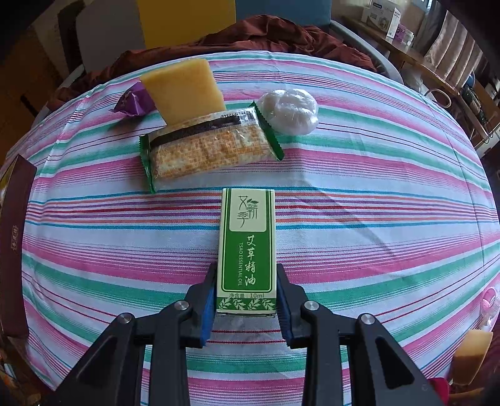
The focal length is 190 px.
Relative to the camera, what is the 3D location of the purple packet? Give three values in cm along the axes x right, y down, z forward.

[-11.8, -12.5, 15.4]

